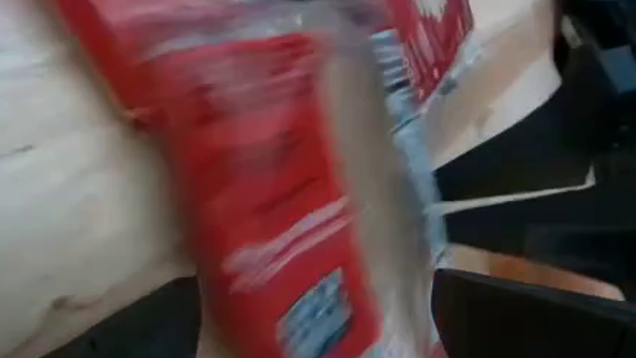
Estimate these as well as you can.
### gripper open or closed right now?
open

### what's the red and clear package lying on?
a light wooden surface

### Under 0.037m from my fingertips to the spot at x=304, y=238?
yes

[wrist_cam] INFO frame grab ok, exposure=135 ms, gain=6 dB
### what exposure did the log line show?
135 ms

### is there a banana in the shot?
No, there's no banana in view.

